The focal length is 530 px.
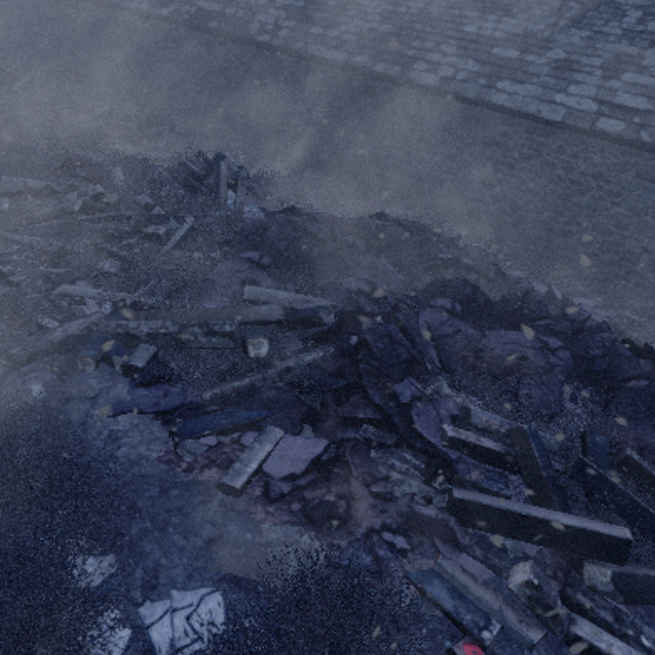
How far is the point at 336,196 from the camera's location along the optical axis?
38.6 ft

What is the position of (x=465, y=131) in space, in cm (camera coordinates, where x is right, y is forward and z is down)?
(287, 1079, -414)

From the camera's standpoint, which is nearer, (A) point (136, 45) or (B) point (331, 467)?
(B) point (331, 467)

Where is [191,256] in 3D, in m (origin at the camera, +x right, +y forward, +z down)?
(-2.08, 7.97, -1.12)

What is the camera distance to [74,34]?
1768cm

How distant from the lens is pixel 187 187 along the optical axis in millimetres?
10450

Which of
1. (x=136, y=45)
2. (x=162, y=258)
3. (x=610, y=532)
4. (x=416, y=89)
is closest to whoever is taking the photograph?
(x=610, y=532)

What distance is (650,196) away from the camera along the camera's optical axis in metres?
9.35

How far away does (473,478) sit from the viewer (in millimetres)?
5126

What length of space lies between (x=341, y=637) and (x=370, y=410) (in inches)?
83.6

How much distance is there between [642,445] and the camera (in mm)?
5963

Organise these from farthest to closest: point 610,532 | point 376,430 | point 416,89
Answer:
point 416,89 → point 376,430 → point 610,532

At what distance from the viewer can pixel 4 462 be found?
4.20m

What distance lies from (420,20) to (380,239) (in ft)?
20.7

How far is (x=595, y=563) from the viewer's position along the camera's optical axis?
468 cm

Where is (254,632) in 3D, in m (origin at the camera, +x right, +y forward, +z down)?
(-0.49, 3.82, 1.95)

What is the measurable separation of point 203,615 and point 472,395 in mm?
3658

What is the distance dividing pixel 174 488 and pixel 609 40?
10982 mm

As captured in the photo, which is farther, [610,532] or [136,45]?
[136,45]

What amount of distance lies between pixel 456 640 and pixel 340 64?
36.8ft

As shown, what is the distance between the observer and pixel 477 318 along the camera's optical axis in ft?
24.9

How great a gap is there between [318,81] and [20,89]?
28.7 ft

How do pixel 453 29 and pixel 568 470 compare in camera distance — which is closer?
pixel 568 470
